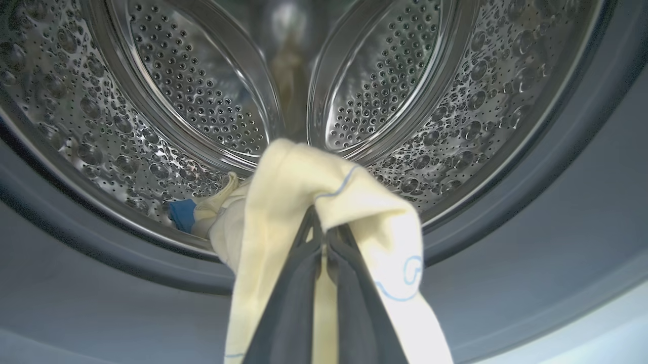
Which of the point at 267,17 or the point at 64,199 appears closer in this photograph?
the point at 64,199

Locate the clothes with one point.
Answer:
(299,187)

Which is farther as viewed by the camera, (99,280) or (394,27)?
(394,27)

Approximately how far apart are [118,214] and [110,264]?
0.044 m

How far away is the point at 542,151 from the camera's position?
142mm

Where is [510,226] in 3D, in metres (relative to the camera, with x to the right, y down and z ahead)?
(0.109, 0.030, 0.142)

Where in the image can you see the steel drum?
(202, 100)

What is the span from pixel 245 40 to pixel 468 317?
35.7cm

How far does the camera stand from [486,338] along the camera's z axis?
123 millimetres

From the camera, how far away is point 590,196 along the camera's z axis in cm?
11.3

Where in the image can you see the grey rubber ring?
[582,151]

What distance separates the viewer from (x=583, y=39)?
123 mm

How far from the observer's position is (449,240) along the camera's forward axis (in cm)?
16.6

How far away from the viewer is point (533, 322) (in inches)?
4.58

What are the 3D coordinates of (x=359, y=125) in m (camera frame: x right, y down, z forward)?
(0.061, -0.084, 0.425)

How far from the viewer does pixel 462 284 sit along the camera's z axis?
0.477 ft

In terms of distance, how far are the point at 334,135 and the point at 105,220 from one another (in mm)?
329

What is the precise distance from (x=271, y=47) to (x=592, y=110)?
32.3 centimetres

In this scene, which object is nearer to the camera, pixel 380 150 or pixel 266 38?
pixel 266 38

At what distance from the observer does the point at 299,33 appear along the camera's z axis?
0.323 m
